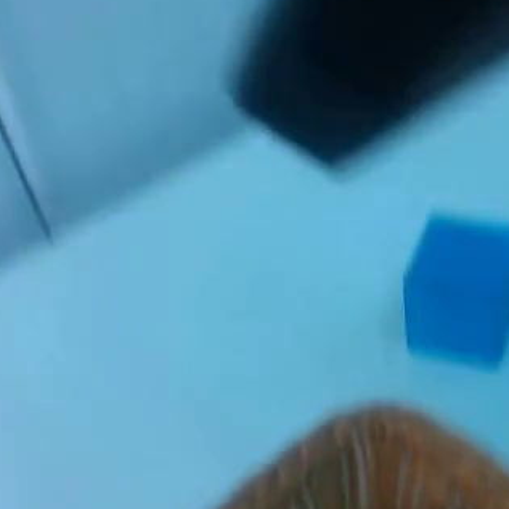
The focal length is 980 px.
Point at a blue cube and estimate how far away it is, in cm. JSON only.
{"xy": [464, 276], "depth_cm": 47.6}
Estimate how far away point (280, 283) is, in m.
0.556
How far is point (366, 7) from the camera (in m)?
0.138
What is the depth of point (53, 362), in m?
0.529
